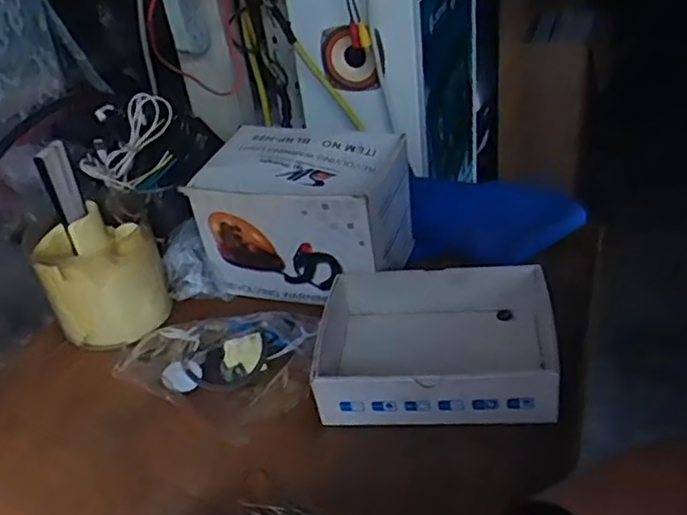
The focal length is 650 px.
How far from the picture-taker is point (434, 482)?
0.535 m

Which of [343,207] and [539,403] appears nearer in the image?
[539,403]

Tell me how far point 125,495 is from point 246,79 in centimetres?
52.7

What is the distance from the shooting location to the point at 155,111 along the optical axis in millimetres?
685

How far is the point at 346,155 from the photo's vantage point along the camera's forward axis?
695mm

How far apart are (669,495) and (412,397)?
1228 mm

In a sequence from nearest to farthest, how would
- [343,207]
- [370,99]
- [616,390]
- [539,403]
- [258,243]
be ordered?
[539,403]
[343,207]
[258,243]
[370,99]
[616,390]

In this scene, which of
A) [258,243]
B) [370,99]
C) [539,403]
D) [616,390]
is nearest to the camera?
[539,403]

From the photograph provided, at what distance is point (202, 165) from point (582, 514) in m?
1.180

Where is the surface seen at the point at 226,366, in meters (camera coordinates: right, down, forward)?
(-0.112, 0.104, 0.622)

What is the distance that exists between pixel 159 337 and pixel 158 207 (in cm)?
15.5

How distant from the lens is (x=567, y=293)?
0.750 metres

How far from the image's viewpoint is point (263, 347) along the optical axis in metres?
0.645

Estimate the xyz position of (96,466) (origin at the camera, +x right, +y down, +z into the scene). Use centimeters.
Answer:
(-21.1, 17.8, 55.5)

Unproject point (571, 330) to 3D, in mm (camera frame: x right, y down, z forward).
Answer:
(265, 85, 755)

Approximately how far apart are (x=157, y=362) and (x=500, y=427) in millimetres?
320

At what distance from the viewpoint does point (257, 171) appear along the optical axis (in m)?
0.676

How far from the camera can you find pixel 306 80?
828mm

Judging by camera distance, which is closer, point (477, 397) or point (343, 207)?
point (477, 397)

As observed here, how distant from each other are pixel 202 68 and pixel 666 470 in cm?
134.7

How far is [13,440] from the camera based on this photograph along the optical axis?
59.6cm

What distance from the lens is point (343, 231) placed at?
2.078 feet

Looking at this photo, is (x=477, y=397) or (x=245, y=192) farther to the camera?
(x=245, y=192)
